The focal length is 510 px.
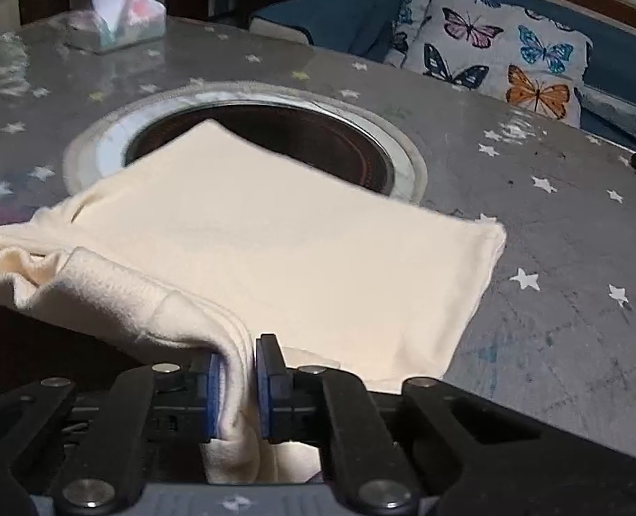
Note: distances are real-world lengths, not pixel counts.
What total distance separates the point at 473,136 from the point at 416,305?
31.9 cm

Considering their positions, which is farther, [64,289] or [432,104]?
[432,104]

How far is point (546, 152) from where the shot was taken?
0.538 metres

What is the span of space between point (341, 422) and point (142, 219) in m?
0.279

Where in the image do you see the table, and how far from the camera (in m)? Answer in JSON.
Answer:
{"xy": [576, 352], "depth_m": 0.299}

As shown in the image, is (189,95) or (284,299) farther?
(189,95)

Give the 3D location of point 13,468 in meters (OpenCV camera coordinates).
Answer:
(-0.040, 0.030, 0.056)

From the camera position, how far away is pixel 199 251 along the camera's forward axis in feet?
1.008

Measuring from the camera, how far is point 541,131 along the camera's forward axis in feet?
1.918

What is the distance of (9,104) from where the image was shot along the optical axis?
46.3cm

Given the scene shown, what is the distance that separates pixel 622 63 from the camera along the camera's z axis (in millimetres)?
1511

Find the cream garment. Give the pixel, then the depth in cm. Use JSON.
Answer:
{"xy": [271, 230], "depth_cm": 33.5}

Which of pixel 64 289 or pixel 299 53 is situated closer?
pixel 64 289

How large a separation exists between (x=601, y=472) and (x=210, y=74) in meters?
0.600

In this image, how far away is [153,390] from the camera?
8.9 centimetres

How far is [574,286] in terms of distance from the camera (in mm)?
352

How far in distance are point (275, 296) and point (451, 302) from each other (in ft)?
0.339

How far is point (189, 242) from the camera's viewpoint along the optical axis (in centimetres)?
31.2

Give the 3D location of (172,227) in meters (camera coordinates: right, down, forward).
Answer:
(-0.095, -0.020, 0.323)
